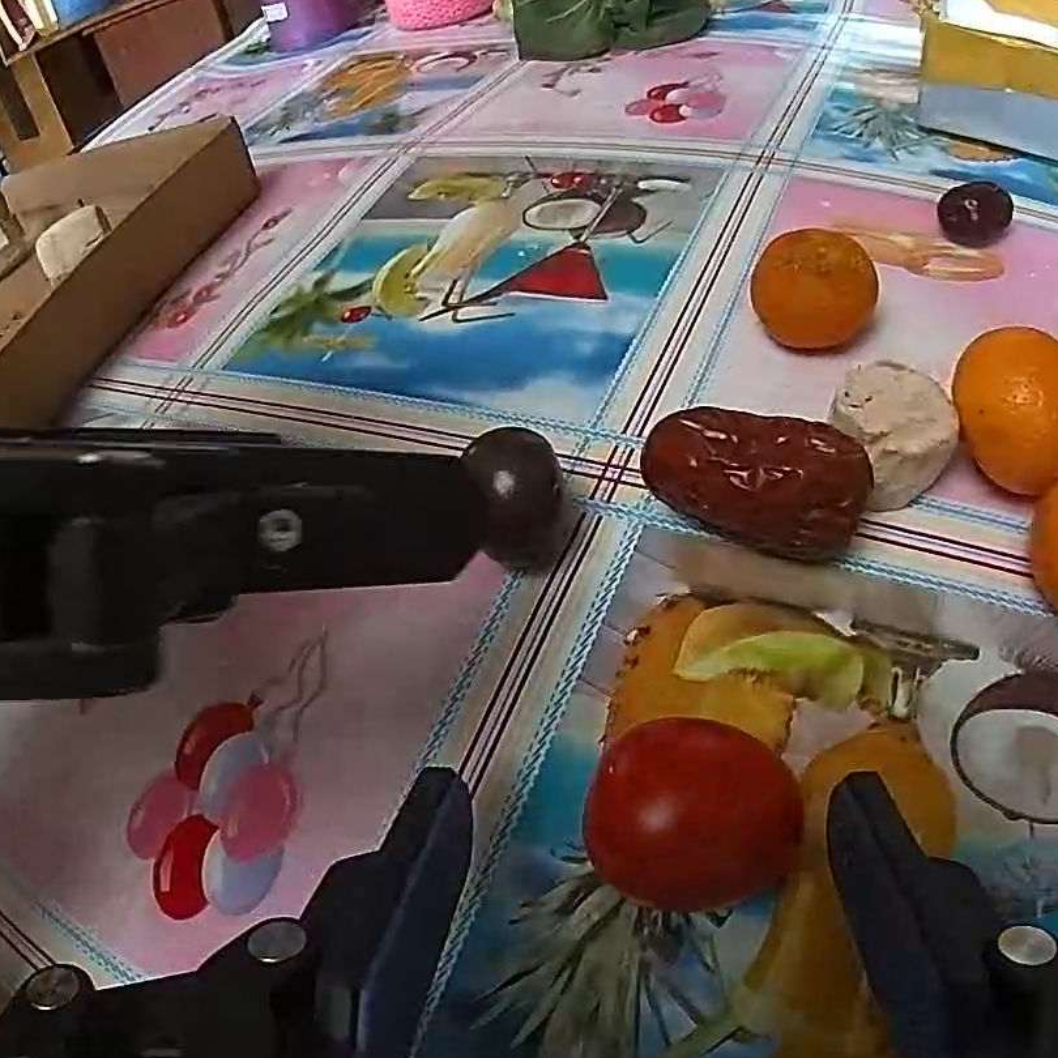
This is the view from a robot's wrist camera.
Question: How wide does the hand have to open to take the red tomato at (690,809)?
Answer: Just about 32 millimetres.

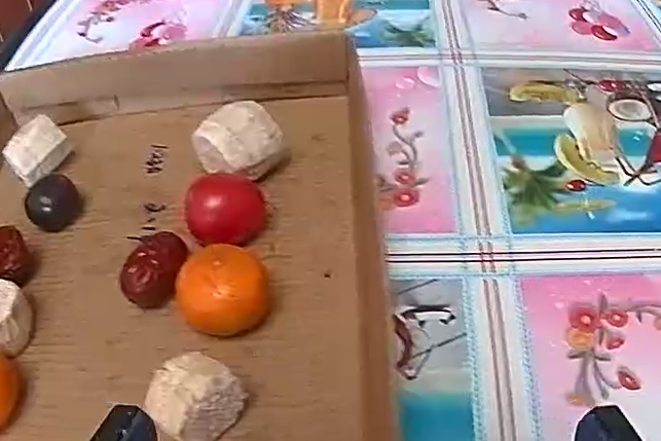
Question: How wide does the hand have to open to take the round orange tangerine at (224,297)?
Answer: Just about 33 millimetres.

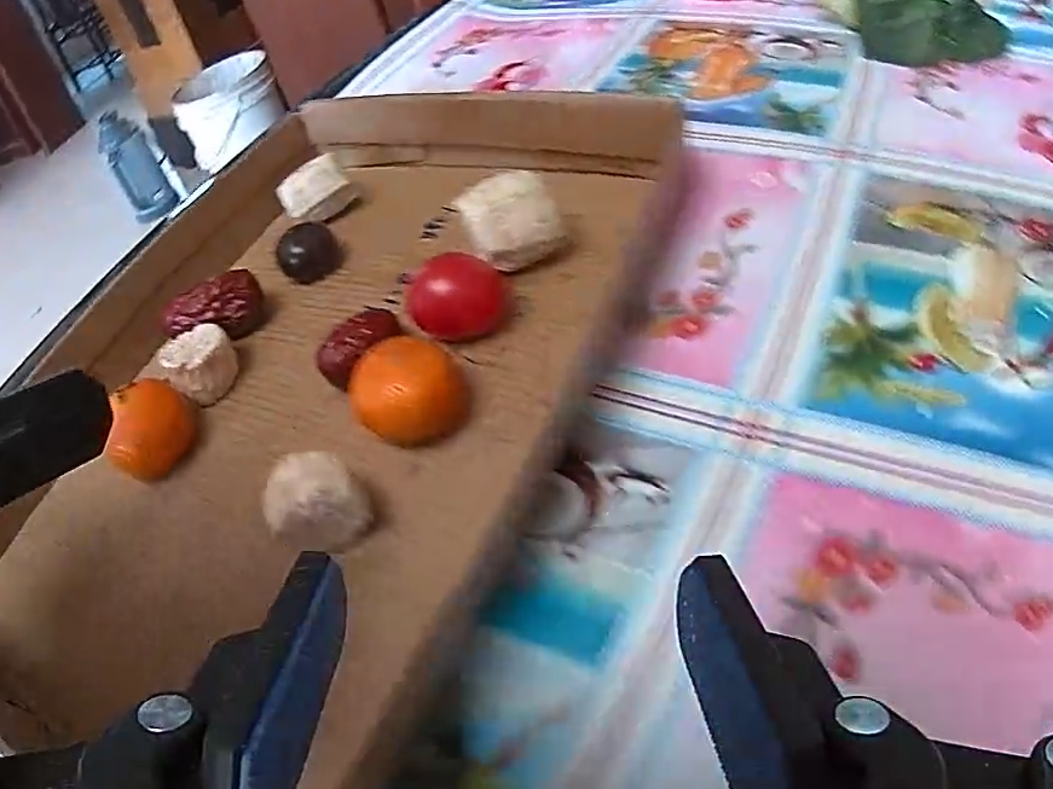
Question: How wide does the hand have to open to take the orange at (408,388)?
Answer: Just about 34 millimetres.

